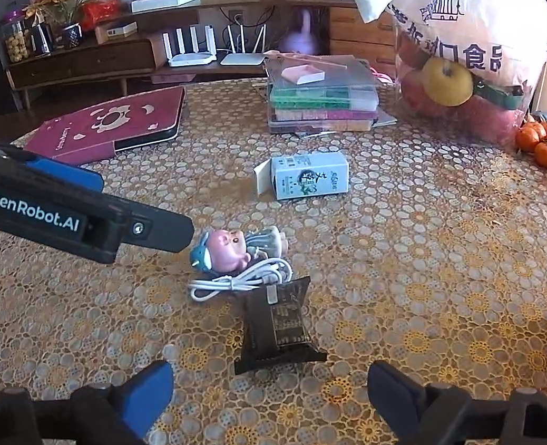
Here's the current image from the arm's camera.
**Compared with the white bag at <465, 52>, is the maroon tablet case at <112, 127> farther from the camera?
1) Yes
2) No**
1) Yes

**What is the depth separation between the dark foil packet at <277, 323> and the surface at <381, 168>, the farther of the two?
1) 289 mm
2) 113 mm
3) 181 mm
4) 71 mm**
3) 181 mm

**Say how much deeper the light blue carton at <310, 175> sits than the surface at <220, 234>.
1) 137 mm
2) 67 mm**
2) 67 mm

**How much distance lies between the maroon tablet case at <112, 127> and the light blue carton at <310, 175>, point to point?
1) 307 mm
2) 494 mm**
1) 307 mm

